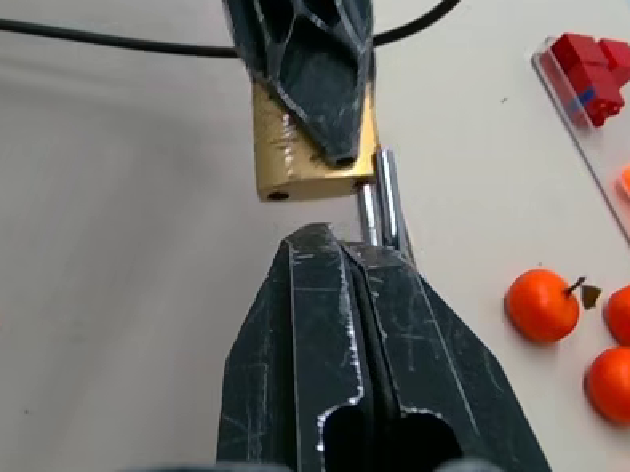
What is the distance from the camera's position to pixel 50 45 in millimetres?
303

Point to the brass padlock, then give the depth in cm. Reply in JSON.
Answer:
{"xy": [299, 165], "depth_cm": 11.9}

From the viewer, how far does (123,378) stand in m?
0.250

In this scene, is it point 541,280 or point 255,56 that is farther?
point 541,280

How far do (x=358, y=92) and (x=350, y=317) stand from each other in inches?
2.39

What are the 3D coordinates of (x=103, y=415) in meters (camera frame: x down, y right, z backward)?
(0.068, -0.081, -0.241)

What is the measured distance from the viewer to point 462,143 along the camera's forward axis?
0.425 meters

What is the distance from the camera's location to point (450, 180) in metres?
0.401

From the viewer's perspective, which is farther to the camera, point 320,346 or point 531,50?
point 531,50

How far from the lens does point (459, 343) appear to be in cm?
7.1

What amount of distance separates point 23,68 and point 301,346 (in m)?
0.277

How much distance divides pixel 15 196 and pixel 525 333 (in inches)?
10.90

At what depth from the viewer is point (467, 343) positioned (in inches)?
2.82

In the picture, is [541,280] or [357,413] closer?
[357,413]

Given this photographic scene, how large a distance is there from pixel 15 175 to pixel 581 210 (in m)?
0.367

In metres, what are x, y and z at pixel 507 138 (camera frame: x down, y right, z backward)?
(-0.070, 0.137, -0.452)

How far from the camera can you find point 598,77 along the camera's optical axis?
49.6cm

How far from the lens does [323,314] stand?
0.232 feet
